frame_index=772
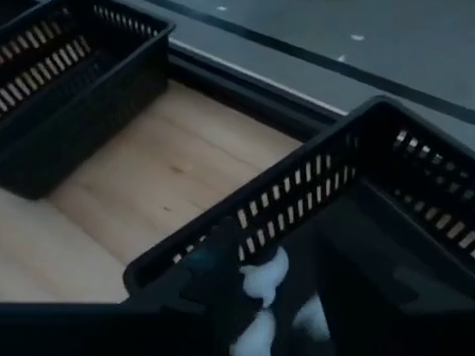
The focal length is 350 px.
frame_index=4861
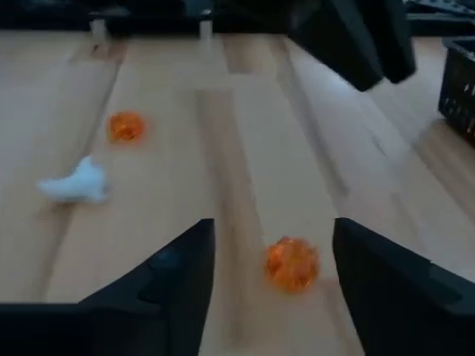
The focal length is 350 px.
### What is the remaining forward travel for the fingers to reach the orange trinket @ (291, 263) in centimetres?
3.1 cm

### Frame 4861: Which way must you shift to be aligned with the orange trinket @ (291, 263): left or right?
Right

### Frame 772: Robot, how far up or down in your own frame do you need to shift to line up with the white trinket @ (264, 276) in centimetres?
Down 5.5 cm

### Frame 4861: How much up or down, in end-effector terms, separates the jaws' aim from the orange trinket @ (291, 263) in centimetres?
Down 3.4 cm

